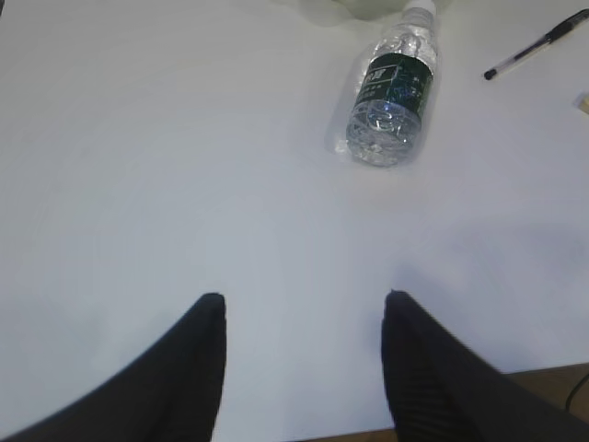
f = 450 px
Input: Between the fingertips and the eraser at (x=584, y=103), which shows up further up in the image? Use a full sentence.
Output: In the image, the eraser at (x=584, y=103) appears further up.
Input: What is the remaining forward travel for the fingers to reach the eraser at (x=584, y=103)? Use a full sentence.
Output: Depth-wise, along the approach, the eraser at (x=584, y=103) lies in front of the fingers by 13.1 inches.
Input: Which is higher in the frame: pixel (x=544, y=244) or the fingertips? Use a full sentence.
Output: In the frame, pixel (x=544, y=244) appears higher than the fingertips.
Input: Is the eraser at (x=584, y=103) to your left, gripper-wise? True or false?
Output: false
